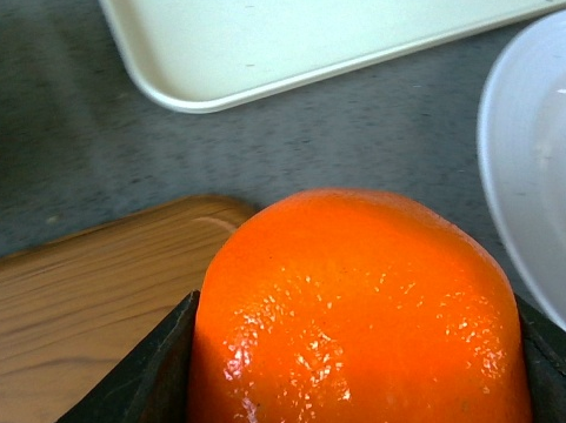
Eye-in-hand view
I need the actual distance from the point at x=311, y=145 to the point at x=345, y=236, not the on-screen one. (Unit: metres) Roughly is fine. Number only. 0.15
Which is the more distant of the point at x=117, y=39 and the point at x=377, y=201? point at x=117, y=39
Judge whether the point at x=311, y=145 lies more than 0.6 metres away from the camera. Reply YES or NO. NO.
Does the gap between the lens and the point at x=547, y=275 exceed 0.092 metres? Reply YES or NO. YES.
